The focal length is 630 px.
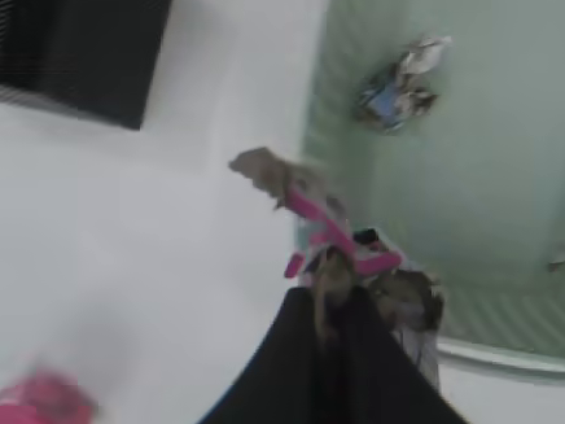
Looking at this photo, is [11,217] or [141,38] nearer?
[141,38]

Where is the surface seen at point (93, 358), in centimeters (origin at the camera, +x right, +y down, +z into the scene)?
(-8.7, 6.8, 31.1)

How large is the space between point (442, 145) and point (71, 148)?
0.177 m

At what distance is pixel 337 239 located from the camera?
0.121 m

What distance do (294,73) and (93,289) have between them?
0.140 metres

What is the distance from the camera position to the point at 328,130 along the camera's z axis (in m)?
0.271

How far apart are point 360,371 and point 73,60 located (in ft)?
0.545

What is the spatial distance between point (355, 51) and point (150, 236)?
0.130 metres

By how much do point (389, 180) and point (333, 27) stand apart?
91 mm

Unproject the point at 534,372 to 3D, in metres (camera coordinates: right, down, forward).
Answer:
(0.082, 0.052, 0.207)

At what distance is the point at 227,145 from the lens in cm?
30.6

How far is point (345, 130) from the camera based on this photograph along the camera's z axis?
296mm

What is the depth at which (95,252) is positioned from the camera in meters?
0.310

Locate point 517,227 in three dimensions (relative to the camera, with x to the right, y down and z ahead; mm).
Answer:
(112, 8, 297)

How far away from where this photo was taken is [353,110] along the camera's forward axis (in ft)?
0.968

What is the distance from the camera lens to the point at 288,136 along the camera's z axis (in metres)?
0.304

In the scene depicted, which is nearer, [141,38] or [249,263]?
[141,38]

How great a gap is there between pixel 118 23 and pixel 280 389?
19.6cm

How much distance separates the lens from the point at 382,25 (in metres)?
0.298

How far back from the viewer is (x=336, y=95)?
10.88 inches

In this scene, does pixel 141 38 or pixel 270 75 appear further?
pixel 270 75
